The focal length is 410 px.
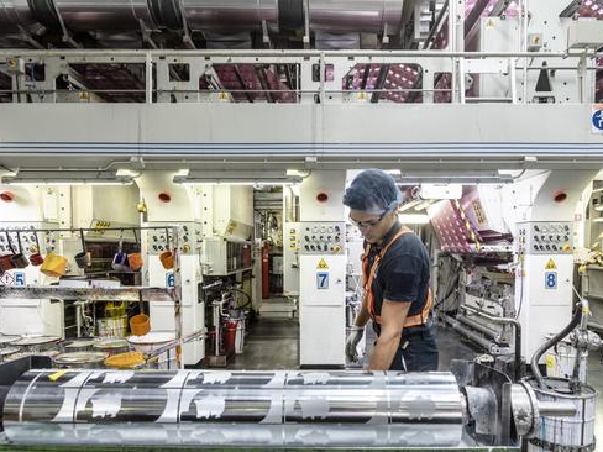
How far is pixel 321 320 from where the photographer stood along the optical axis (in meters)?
4.90

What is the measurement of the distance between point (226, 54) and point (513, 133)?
2.73 meters

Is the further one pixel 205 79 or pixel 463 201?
pixel 463 201

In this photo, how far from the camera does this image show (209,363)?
5827 mm

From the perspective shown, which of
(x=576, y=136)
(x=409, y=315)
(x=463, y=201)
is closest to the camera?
(x=409, y=315)

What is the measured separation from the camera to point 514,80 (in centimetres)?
401

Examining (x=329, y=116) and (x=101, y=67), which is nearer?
(x=329, y=116)

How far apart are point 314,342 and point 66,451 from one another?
3822mm

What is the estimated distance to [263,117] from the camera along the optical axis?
385 cm

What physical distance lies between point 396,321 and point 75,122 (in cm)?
359

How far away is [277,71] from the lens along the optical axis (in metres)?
5.79

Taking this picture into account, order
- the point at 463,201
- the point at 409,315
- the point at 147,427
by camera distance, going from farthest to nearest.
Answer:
the point at 463,201 → the point at 409,315 → the point at 147,427

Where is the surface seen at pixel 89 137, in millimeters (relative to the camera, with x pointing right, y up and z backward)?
(-1952, 818, -3926)

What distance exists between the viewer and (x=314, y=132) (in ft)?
12.5

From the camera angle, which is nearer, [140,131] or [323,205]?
[140,131]

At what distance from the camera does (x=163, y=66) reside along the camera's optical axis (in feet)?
14.1

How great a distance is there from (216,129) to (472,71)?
268cm

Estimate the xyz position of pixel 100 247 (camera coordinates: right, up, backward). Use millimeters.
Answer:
(-3331, -362, -7060)

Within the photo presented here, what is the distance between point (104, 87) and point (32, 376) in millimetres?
5571

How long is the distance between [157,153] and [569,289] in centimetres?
477

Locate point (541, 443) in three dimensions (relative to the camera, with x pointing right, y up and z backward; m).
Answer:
(1.83, -1.66, -2.99)

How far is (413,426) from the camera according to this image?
123 centimetres

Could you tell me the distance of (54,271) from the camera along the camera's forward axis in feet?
11.9
